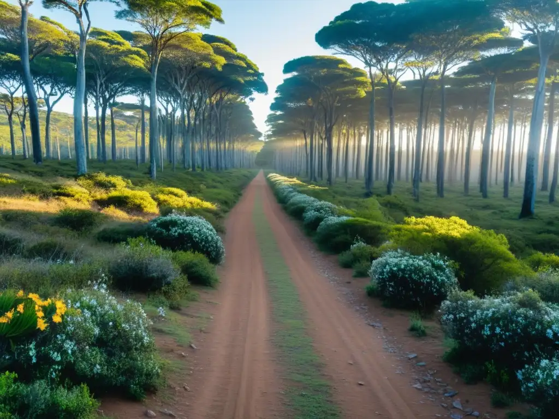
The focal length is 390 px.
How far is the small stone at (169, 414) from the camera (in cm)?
444.5
